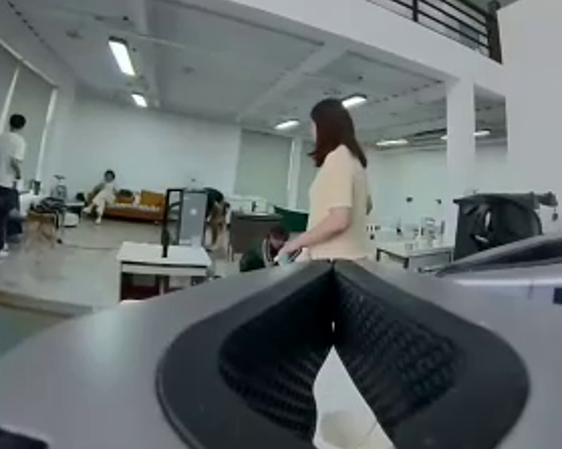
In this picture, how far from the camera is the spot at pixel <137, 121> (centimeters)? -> 617.7
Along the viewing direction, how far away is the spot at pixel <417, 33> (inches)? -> 95.0
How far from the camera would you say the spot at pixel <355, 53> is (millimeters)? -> 2956
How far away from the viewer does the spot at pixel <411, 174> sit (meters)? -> 6.815
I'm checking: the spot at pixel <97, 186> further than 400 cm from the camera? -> yes
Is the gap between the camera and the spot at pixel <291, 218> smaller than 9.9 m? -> yes
